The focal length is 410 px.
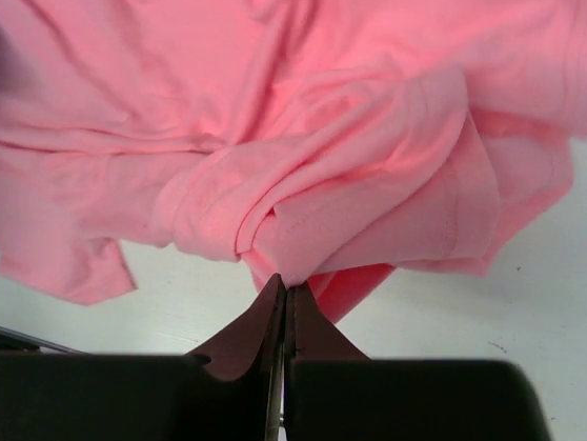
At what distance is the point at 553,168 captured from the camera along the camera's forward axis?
229mm

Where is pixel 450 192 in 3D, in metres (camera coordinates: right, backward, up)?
(0.079, -0.205, 0.014)

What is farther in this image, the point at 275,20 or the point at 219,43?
the point at 219,43

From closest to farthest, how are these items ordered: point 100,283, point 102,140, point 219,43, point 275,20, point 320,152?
point 320,152, point 275,20, point 219,43, point 102,140, point 100,283

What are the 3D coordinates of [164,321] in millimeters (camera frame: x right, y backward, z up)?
(-130, -416, -102)

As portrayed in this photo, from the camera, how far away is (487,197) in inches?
8.18

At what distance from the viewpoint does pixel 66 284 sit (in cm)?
41.4

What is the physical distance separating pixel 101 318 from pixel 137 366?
1.552 ft

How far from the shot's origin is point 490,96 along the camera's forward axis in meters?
0.225

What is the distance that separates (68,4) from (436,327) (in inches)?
13.99

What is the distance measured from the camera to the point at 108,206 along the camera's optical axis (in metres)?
0.349

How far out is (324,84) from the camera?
0.837 ft

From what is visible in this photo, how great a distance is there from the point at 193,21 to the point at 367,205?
0.609 ft

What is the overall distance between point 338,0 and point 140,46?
0.145 meters

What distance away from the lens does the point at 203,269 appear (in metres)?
0.366

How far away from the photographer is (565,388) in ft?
0.947

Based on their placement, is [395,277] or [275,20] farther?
[395,277]

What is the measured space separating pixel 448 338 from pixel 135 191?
27.0 cm

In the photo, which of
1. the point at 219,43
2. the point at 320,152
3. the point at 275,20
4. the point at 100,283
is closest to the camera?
the point at 320,152

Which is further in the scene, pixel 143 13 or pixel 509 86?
pixel 143 13

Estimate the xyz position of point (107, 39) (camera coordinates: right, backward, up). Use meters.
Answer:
(-0.131, -0.299, 0.128)

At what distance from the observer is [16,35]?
0.323m

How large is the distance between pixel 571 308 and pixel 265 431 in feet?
0.915
